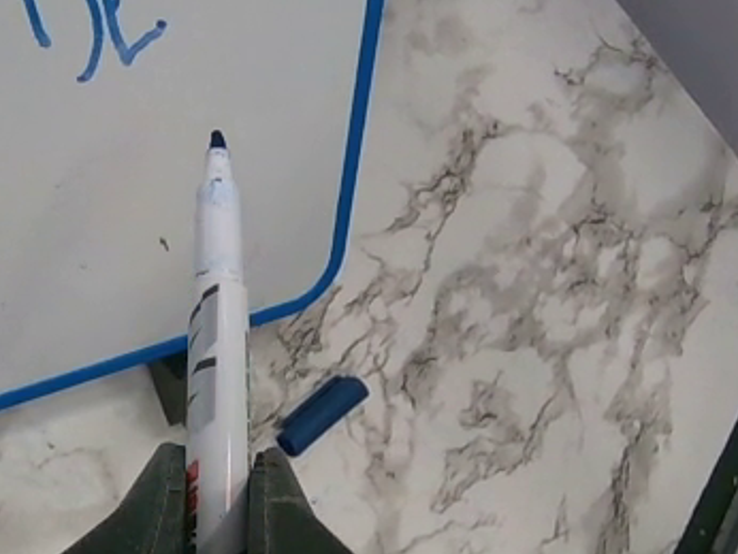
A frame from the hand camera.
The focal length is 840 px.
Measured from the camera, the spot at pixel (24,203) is 20.9 cm away.
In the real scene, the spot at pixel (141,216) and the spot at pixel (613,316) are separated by 28.2 cm, point to point.
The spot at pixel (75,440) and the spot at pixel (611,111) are 35.7 cm apart.
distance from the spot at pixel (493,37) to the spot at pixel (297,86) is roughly 24.1 cm
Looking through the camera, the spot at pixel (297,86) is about 25.0 cm away.
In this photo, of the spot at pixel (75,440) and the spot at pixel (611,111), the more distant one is the spot at pixel (611,111).
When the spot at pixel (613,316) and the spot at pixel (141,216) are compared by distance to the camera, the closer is the spot at pixel (141,216).
